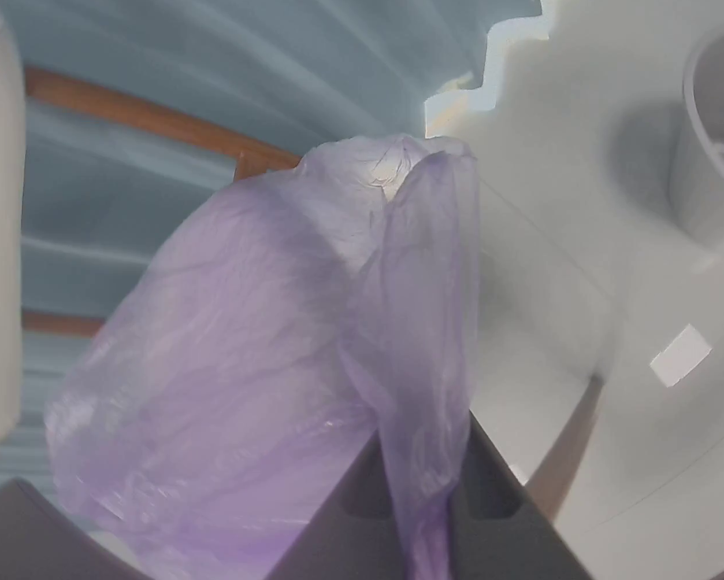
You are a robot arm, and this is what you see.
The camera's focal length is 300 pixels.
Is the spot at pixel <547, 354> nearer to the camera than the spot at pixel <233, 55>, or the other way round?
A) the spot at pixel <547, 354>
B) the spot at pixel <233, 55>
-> B) the spot at pixel <233, 55>
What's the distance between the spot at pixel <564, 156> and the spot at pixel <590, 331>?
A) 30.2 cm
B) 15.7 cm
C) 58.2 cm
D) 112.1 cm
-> A) 30.2 cm
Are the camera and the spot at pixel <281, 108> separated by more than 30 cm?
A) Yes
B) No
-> A) Yes
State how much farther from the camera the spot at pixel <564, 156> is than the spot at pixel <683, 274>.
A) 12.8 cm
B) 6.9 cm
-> A) 12.8 cm
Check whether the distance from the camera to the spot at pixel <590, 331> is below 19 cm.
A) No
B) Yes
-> A) No
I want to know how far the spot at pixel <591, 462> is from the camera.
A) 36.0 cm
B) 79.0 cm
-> A) 36.0 cm
